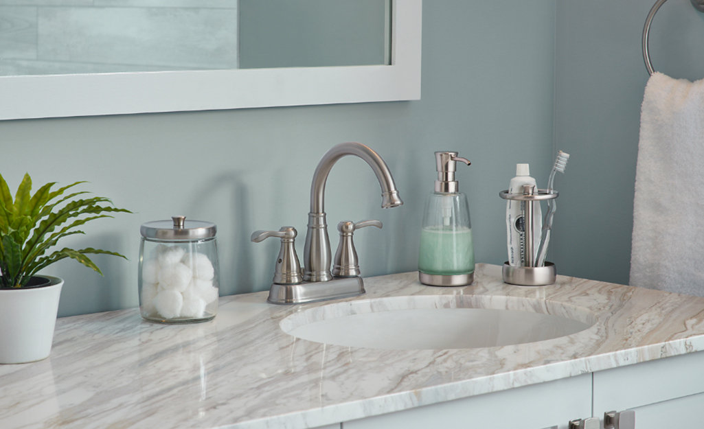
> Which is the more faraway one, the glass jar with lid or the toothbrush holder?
the toothbrush holder
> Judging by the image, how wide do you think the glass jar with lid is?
approximately 0.10 m
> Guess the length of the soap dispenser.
approximately 0.19 m
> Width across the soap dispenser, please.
approximately 0.07 m
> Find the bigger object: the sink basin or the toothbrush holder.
the sink basin
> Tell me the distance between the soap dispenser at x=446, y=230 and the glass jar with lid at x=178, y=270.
approximately 0.40 m
